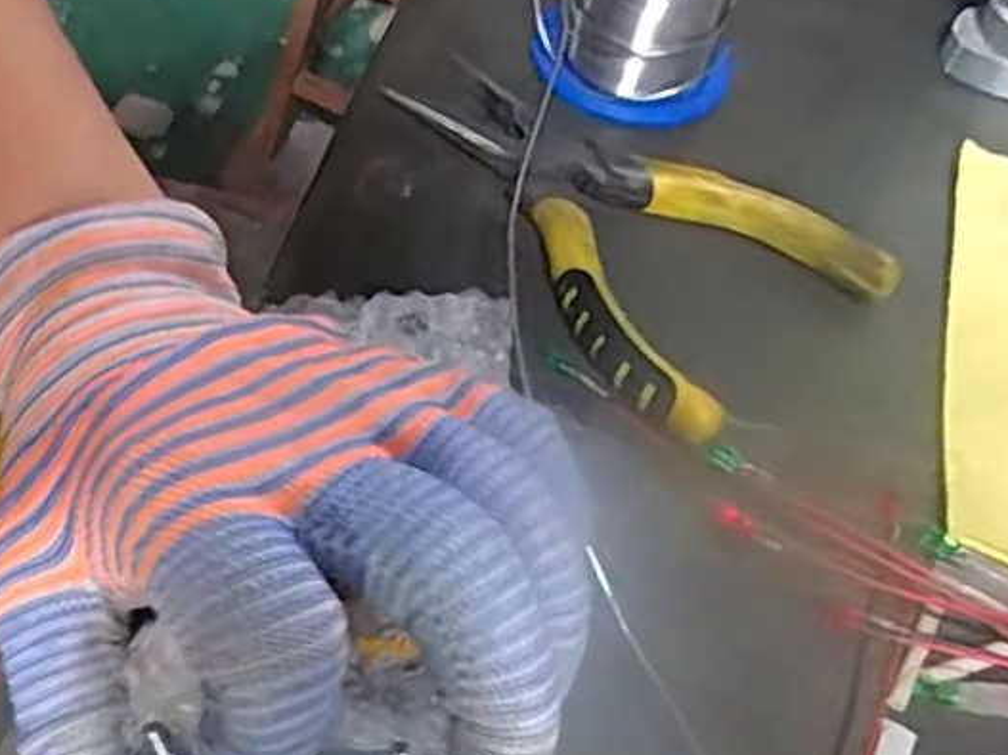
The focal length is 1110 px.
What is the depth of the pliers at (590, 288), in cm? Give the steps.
Edge pixels: (469, 69), (872, 302)
Actual span across the line of sight ≈ 13.7 cm
Apparent span = √((872 - 469)² + (302 - 69)²) = 466 px
Depth = focal length · actual span / apparent span = 1110 · 13.7 / 466 = 32.6 cm
